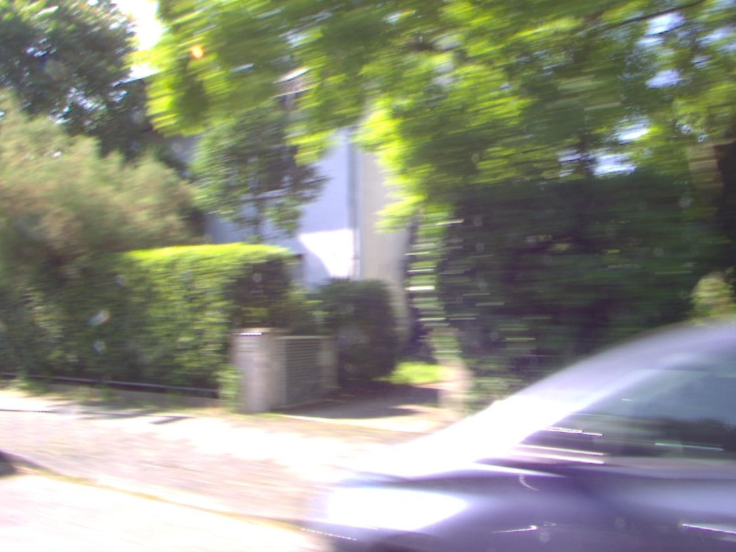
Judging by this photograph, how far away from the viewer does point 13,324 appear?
13.8m

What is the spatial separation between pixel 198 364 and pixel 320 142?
4.31m

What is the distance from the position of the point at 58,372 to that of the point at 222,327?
508 cm

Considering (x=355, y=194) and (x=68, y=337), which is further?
(x=355, y=194)

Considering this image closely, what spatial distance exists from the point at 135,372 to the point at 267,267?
3.54 metres

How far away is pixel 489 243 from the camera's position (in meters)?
7.30

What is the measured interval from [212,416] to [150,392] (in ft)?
7.46

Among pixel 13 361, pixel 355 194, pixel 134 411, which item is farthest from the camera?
pixel 355 194

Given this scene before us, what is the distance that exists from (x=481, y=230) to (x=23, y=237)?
834 cm

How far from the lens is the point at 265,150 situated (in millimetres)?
12838

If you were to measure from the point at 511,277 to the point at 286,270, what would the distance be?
4241mm

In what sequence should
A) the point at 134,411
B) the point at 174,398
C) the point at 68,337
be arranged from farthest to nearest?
the point at 68,337 → the point at 174,398 → the point at 134,411

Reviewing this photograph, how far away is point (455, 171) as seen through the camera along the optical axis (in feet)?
24.4

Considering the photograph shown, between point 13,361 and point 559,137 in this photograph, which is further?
point 13,361

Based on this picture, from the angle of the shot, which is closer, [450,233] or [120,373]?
[450,233]

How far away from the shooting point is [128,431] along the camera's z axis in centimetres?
871

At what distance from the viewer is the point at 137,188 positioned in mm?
14926

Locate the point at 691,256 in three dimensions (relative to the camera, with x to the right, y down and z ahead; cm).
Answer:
(302, -18, 637)

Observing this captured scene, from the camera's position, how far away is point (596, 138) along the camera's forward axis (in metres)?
7.28

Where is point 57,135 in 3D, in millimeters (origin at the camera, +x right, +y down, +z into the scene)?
(-5541, -2408, 13214)

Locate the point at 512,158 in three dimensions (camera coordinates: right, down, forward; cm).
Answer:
(162, -126, 779)

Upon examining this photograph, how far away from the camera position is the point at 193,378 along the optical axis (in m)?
10.8

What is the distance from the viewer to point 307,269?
1855cm
